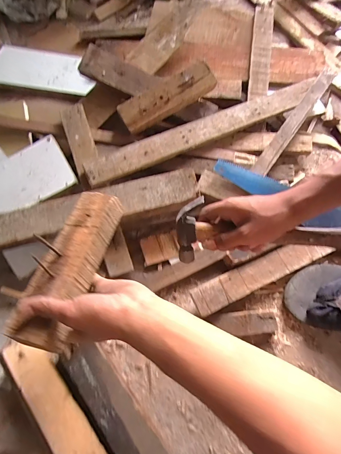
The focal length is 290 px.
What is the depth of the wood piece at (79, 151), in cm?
57.9
